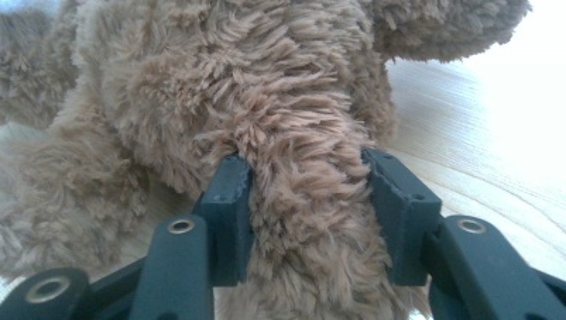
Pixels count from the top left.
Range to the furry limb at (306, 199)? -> 82 mm
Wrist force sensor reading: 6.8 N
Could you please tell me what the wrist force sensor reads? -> The wrist force sensor reads 6.8 N.
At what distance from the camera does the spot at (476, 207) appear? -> 149 mm
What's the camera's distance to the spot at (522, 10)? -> 117 mm
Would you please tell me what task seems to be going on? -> The gripper seems to be grasping a plush toy by one of its limbs.
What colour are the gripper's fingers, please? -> Black or dark grey
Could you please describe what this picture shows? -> A brown, fluffy stuffed toy lies on a pale wood-grain surface, with one of its limbs between the two dark fingers of a gripper.
